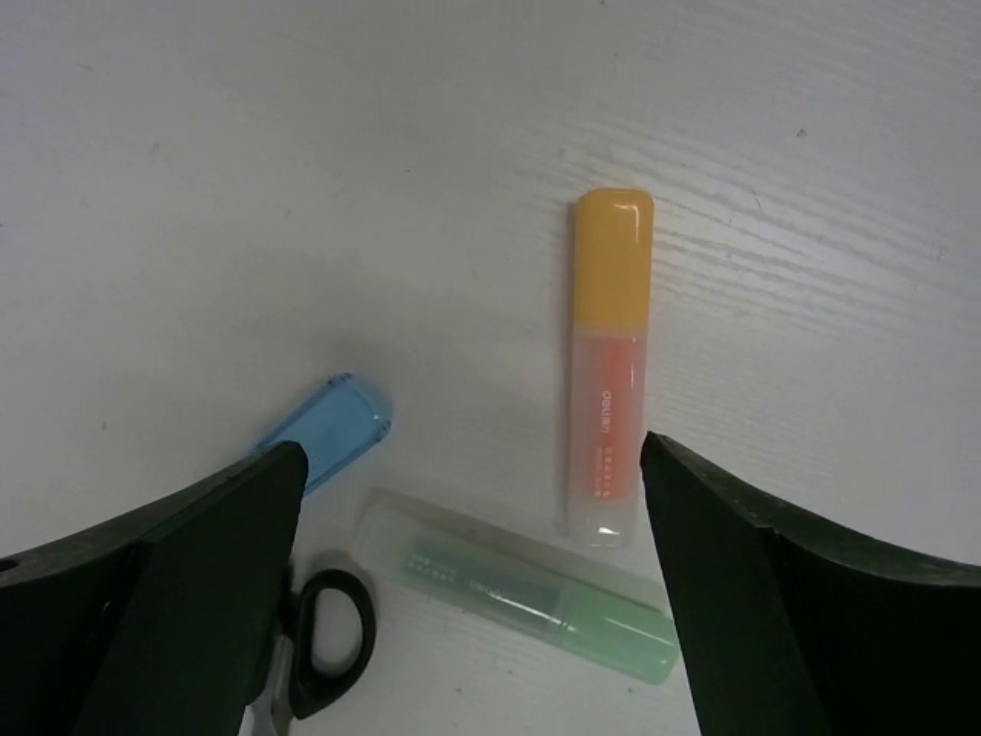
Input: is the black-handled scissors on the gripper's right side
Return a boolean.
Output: false
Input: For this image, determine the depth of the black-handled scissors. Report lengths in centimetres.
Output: Roughly 22.3 cm.
